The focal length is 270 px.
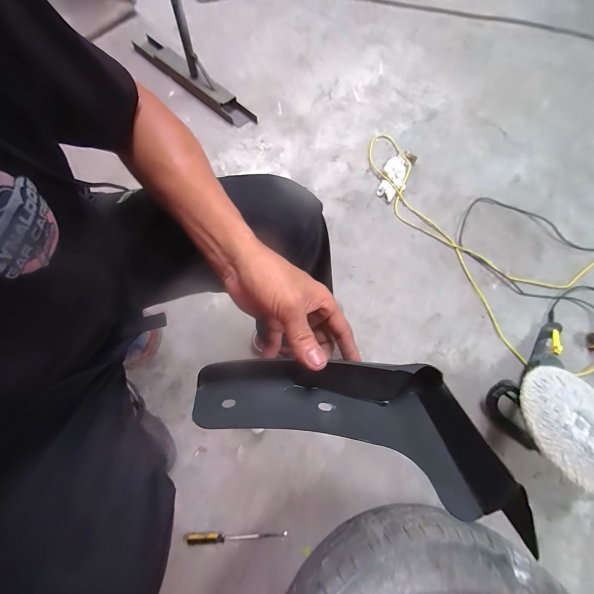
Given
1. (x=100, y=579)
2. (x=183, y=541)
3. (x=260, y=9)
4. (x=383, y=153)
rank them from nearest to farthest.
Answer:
(x=100, y=579)
(x=183, y=541)
(x=383, y=153)
(x=260, y=9)

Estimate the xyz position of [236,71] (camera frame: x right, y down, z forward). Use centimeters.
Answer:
(-26.0, -96.9, 117.5)

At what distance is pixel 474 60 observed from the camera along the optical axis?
1.21 metres

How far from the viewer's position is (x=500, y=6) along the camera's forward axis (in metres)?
1.30

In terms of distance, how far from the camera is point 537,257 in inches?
34.54

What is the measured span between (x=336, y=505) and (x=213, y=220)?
70.2 cm

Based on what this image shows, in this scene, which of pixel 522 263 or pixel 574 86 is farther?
pixel 574 86

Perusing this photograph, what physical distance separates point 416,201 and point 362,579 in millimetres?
1030

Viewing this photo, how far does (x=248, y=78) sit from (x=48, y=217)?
1281mm

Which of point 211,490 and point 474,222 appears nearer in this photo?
point 211,490

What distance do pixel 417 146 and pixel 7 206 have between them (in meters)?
1.19

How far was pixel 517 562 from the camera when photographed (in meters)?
0.47

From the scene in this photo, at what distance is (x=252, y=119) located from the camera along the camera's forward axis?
3.481ft

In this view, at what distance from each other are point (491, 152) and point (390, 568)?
1245mm

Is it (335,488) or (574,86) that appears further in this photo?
(574,86)

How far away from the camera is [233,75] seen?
1160mm

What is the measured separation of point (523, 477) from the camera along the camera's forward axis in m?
0.69

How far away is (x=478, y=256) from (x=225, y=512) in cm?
100.3

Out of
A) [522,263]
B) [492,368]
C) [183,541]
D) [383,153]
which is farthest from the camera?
[383,153]

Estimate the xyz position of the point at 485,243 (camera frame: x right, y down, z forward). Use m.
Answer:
(0.641, -0.180, 0.928)

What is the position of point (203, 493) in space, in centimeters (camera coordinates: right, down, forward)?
(-21.5, 45.5, 63.1)

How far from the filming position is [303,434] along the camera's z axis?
0.69 m

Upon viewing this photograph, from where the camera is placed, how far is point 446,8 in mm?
1365
